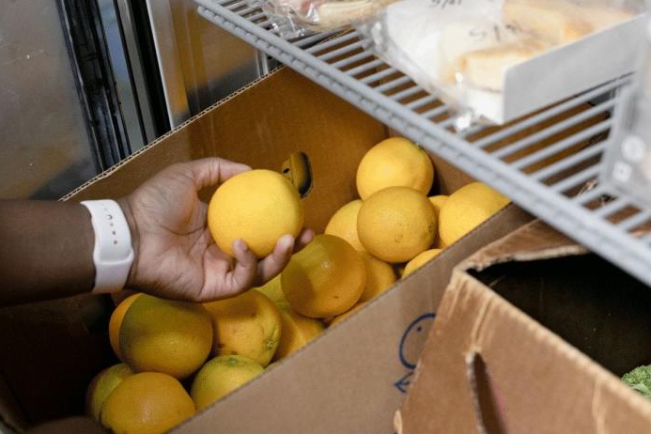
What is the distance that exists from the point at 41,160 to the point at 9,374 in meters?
0.29

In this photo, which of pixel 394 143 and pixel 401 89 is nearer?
pixel 401 89

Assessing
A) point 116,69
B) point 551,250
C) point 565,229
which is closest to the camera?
point 565,229

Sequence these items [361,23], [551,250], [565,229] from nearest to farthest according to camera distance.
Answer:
[565,229]
[551,250]
[361,23]

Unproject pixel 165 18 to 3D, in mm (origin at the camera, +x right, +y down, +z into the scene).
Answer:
(-209, -260, 1210)

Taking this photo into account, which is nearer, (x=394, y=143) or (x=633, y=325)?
(x=633, y=325)

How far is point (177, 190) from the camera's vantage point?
1.10 metres

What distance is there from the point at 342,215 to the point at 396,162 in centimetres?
11

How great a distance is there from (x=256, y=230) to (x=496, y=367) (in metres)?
0.35

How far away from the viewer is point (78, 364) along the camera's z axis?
119 centimetres

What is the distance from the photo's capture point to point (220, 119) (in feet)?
4.09

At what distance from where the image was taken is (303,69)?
1.01m

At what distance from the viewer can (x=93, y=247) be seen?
3.33 feet

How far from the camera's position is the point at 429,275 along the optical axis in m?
0.96

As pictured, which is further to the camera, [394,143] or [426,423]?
[394,143]

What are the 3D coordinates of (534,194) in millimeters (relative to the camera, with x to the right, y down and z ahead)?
(168, -18, 759)

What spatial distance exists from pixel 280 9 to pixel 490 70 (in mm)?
322

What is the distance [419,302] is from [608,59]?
303mm

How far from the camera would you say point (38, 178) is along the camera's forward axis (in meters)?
1.22

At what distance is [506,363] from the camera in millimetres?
803

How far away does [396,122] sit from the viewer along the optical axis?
2.95ft

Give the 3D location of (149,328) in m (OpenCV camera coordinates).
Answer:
(-0.21, 0.13, 1.09)

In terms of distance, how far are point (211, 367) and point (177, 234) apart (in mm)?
163
